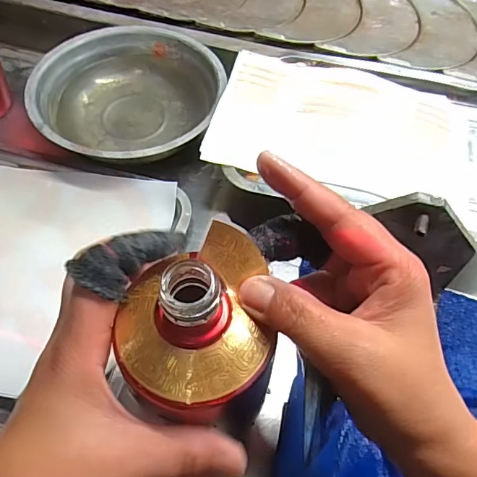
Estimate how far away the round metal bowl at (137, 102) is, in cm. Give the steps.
Edge pixels: (23, 91), (223, 91)
Actual size ≈ 21.2 cm
Size in the image = 223 - 23 = 200 px
Focal length ≈ 460 px
Distance from the camera = focal length · actual size / size in the image = 460 · 21.2 / 200 = 48.8 cm
